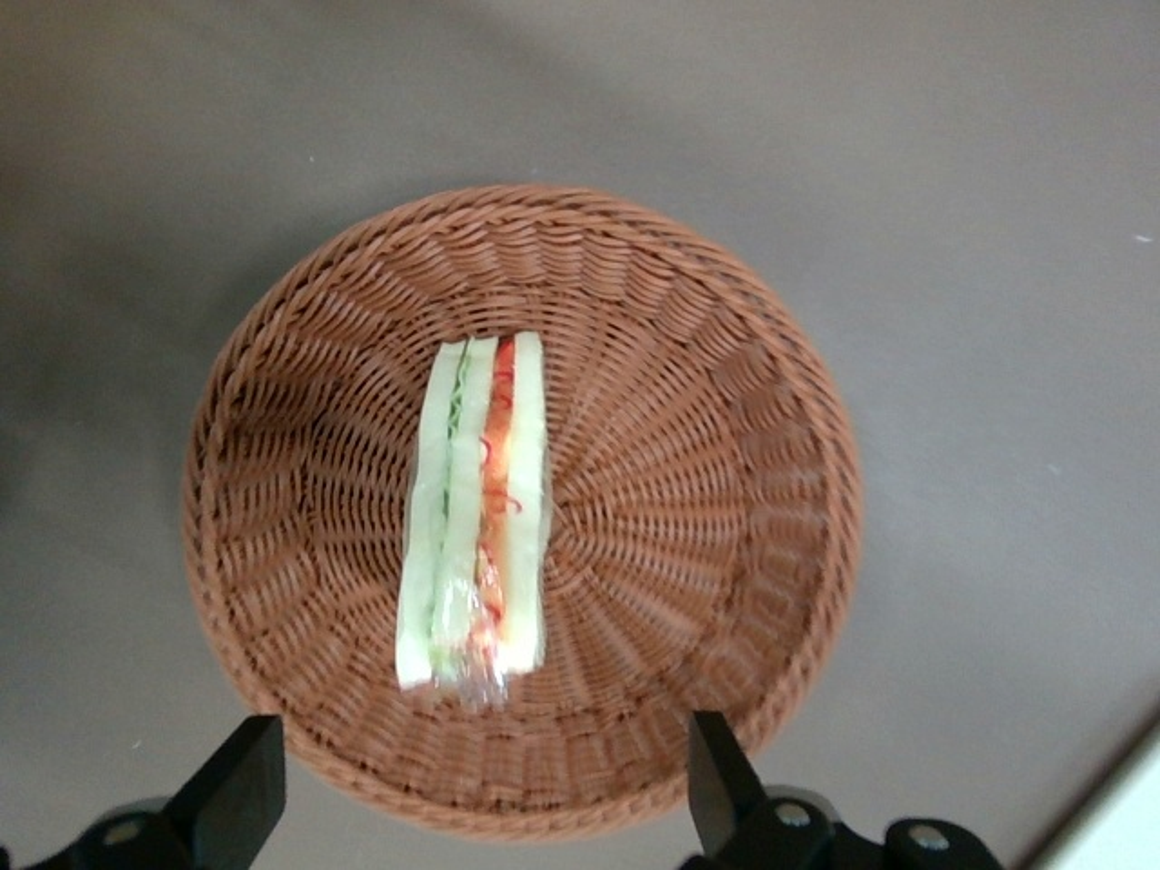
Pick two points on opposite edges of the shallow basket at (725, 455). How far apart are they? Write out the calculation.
Actual size ~ 28.9 cm
Edges: (183, 512), (860, 512)
Size in pixels = 860 - 183 = 677 px
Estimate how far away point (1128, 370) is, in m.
0.355
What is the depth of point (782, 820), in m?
0.103
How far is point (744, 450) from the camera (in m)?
0.341
